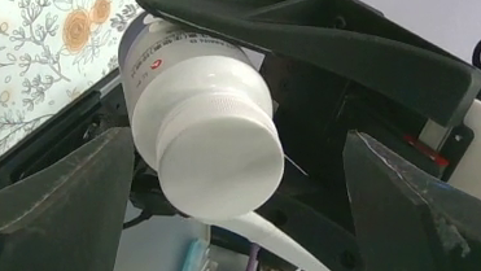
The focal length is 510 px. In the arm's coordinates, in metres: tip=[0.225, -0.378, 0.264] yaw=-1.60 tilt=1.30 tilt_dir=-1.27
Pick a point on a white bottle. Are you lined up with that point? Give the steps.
White bottle: pixel (199, 103)
Going straight down, the gripper lands at: (232, 141)
Gap right in the picture ≈ 0.006 m, ignoring height (the point only appears left of the landing spot because of the viewpoint)
Gap up in the picture ≈ 0.006 m
Picture right, in the arm's axes = (cos(yaw), sin(yaw)) = (cos(-1.60), sin(-1.60)) = (-0.029, -1.000)
Picture up, in the arm's axes = (-sin(yaw), cos(yaw)) = (1.000, -0.029)
Move = gap right * picture right + gap up * picture up = 0.006 * (-0.029, -1.000) + 0.006 * (1.000, -0.029) = (0.006, -0.006) m
Goal = tip + move = (0.225, -0.378) + (0.006, -0.006) = (0.231, -0.384) m
Length of the move = sqrt(0.006^2 + (-0.006)^2) = 0.008 m
Lined up (within 0.02 m)? 0.008 < 0.02, so yes
